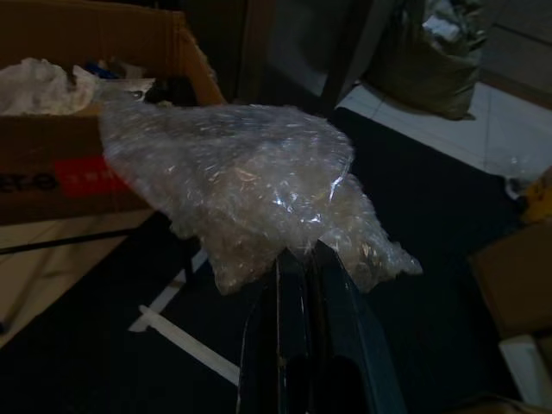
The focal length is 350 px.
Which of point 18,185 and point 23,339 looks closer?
point 18,185

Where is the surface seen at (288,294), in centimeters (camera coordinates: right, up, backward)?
(0.3, -2.1, -8.2)

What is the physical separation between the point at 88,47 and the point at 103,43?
1.04 inches

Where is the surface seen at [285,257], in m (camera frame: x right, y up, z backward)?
(0.002, -0.015, -0.101)

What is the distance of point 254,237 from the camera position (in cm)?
11.1

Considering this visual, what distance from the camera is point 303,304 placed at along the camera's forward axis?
0.080 meters

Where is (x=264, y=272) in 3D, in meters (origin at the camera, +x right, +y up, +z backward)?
(-0.004, -0.022, -0.114)

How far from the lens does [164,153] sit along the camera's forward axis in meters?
0.136

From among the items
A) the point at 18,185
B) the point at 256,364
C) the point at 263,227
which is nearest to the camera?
the point at 256,364

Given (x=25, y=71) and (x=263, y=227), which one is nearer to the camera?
(x=263, y=227)

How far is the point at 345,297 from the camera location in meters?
0.079

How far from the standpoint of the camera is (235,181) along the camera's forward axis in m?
0.120

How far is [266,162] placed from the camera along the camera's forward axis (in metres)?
0.127

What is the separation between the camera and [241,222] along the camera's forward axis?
0.112 meters

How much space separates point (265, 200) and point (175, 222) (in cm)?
3.5

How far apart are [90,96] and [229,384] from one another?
0.618m

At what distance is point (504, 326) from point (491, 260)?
0.173 metres

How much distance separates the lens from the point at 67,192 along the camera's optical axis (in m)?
0.470

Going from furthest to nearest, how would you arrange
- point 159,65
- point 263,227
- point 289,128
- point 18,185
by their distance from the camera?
point 159,65 → point 18,185 → point 289,128 → point 263,227

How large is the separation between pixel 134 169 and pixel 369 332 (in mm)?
102

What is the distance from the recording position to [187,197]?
12.2cm

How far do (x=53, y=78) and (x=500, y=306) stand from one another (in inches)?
41.96

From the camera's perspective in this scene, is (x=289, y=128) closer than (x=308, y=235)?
No
